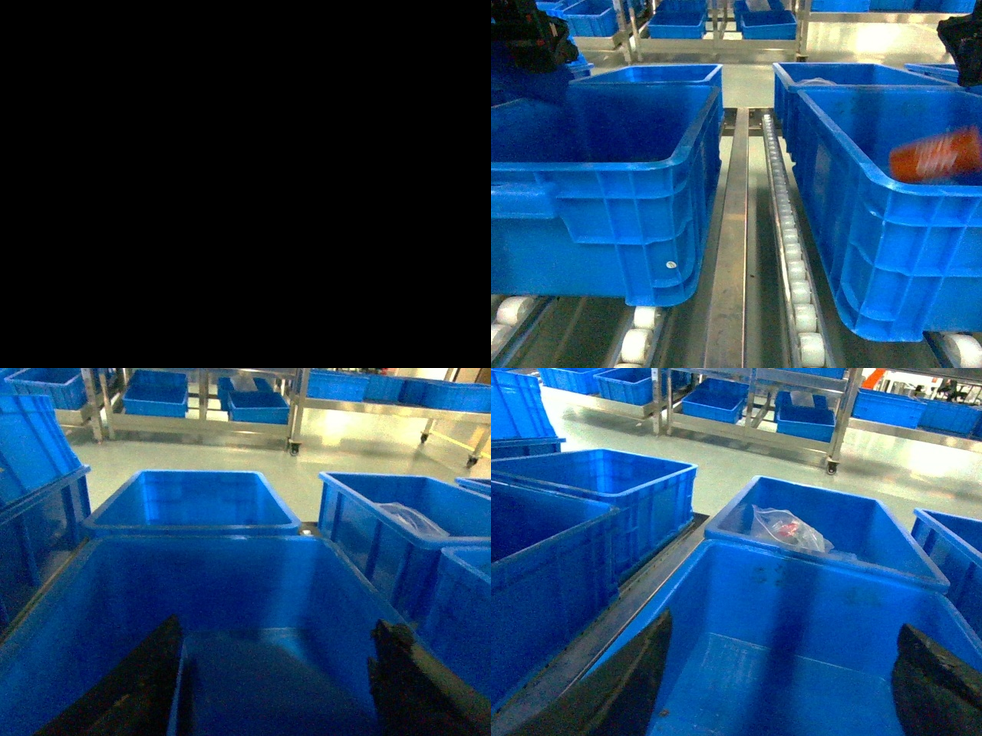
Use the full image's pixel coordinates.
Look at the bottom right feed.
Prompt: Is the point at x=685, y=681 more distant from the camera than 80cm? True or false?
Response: False

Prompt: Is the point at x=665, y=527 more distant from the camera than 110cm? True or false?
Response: False

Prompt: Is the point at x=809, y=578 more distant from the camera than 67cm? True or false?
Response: False

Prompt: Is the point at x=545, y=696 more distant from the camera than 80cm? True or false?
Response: False

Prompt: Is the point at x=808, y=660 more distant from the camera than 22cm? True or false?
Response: True

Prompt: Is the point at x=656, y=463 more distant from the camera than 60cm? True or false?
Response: True

